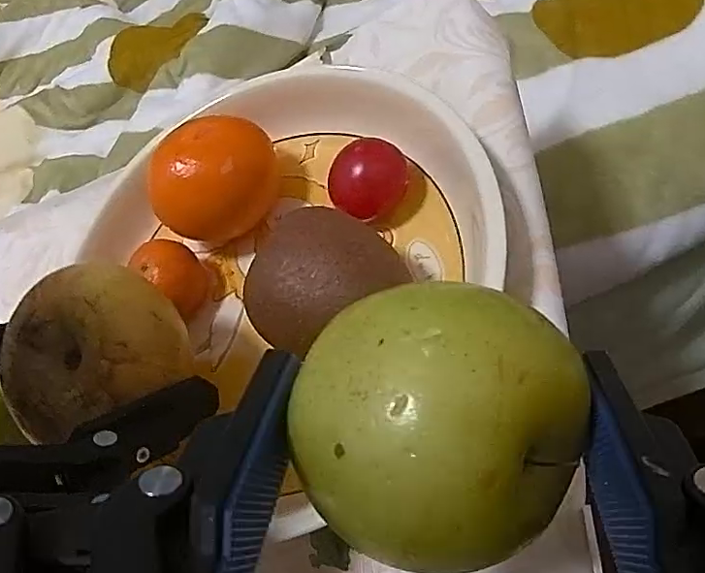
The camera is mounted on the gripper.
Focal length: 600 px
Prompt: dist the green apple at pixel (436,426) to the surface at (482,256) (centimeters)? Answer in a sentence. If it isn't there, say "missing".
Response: The vector from the green apple at pixel (436,426) to the surface at (482,256) has a length of 10.8 cm.

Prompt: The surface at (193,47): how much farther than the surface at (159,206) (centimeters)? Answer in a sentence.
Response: The range offset of the surface at (193,47) beyond the surface at (159,206) is 34.0 cm.

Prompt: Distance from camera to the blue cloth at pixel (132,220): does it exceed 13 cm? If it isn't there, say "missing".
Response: missing

